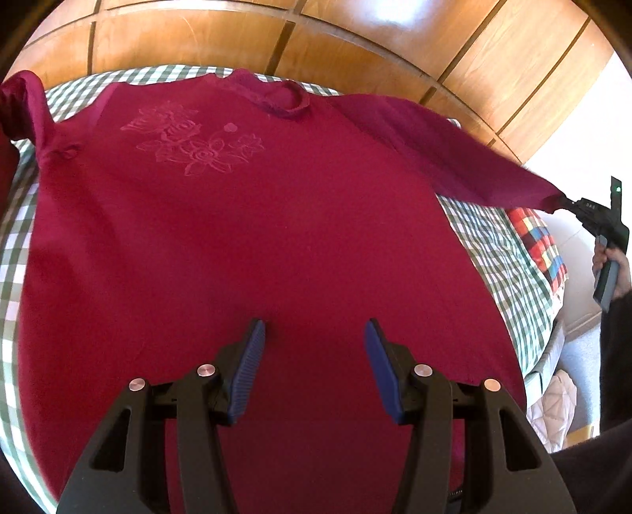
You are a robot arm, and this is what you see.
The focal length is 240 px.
What's the depth to the green-checked bedcover at column 493, row 253 in cm? Leave out the unit.
30.7

What's the depth to point column 320, row 299 in cm? Leave out the unit.
14.2

What's the depth to point column 256, row 231 in cm? Leave out the unit.
14.9

What's the depth to point column 198, row 440 in cm? Leave out the unit.
4.3

What's the depth to point column 184, row 275 in cm? Leave out the unit.
11.9

What's the depth to point column 464, row 348 in cm? Leave out the unit.
15.9

How far from the green-checked bedcover at column 493, row 253 is point column 464, row 348 in cm? Leave out the unit.
23.3

From where this photo was taken, how far away is point column 209, row 128 in cm? Leave out the unit.
18.0

